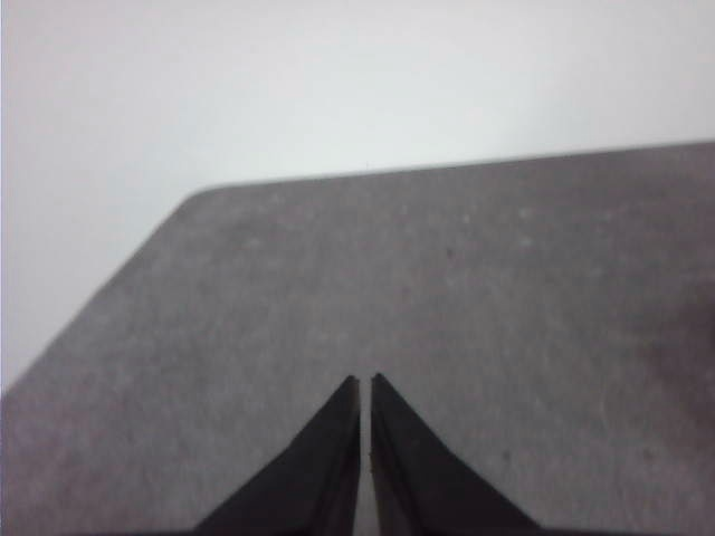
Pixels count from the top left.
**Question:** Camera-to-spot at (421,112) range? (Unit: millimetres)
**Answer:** Close to 699 millimetres.

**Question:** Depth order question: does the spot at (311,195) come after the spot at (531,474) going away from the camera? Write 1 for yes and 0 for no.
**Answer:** 1

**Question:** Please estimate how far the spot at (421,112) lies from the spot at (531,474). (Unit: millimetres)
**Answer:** Close to 539 millimetres.

